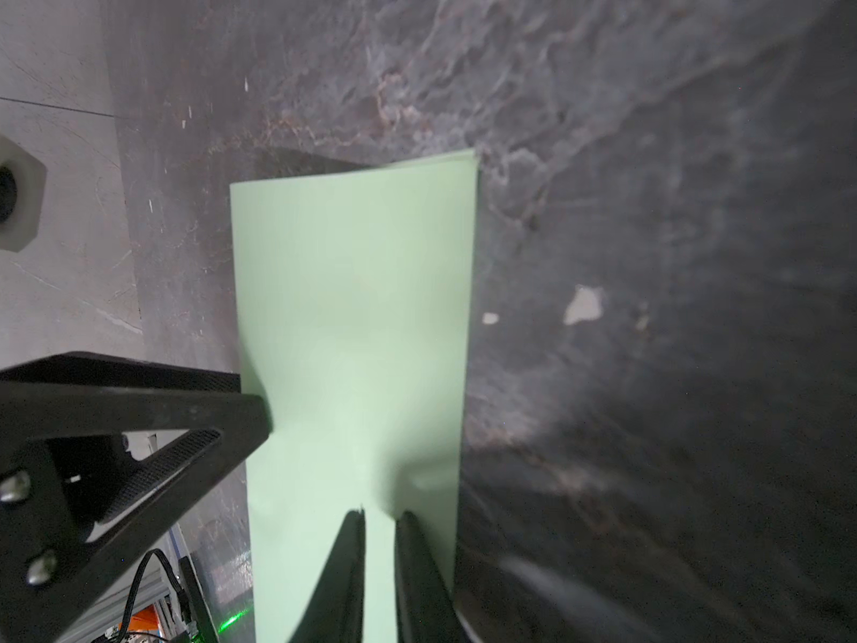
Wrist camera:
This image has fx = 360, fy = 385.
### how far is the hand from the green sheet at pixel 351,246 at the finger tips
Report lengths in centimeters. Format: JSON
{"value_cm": 6.9}

